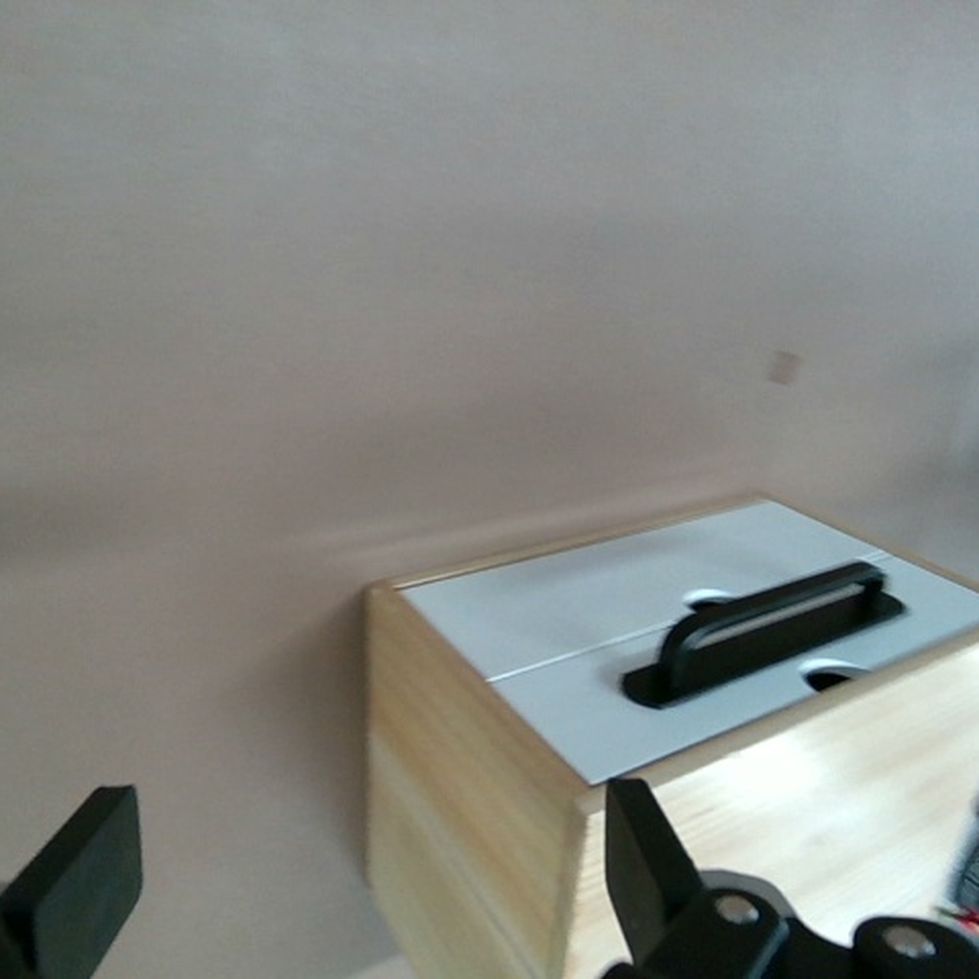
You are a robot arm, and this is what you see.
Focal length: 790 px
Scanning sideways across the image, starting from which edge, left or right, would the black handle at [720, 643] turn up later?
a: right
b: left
b: left
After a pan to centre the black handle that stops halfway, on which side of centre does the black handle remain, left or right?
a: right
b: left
a: right
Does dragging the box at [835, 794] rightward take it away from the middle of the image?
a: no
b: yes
b: yes
